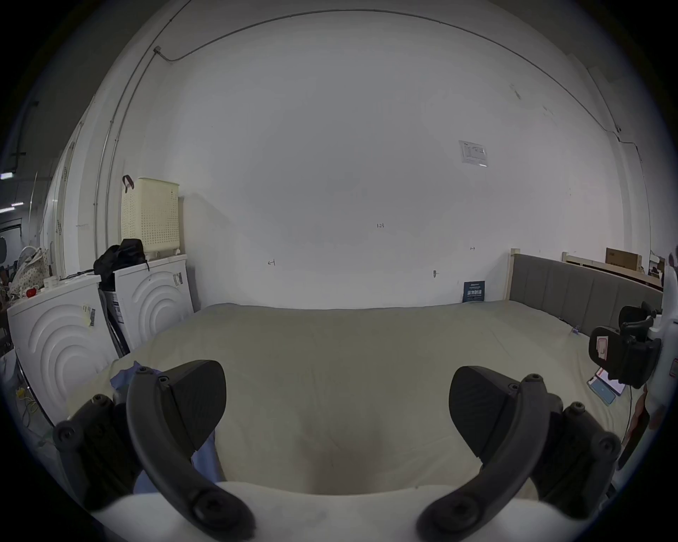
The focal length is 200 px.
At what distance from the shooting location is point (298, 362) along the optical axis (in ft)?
1.961

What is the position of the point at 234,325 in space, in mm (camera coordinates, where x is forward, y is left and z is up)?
(846, 501, -258)

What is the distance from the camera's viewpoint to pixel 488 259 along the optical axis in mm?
1068

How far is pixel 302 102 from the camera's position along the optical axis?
0.940m

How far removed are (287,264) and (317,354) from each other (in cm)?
62.7

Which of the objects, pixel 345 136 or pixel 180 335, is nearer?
pixel 180 335

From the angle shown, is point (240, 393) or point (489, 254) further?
point (489, 254)

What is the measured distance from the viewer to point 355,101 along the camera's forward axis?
931mm

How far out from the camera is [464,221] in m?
1.041

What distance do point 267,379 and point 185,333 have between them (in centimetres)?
55.2

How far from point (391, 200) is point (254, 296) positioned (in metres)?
1.006

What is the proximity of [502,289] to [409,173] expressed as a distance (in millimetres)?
1012

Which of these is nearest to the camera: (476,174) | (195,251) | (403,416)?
(403,416)

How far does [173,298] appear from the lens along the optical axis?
2.983 feet

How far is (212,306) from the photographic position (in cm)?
107.7

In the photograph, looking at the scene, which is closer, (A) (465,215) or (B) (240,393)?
(B) (240,393)

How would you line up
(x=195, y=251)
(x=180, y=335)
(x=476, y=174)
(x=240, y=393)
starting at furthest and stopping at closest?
1. (x=195, y=251)
2. (x=476, y=174)
3. (x=180, y=335)
4. (x=240, y=393)

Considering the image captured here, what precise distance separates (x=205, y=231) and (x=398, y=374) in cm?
134.4

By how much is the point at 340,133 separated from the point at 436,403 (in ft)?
4.252

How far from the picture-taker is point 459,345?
0.623m

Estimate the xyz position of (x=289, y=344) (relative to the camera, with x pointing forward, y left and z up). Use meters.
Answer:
(0.710, 0.189, -0.275)

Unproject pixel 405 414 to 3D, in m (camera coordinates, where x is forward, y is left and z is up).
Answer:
(0.372, -0.152, -0.330)

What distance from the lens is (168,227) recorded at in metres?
0.956
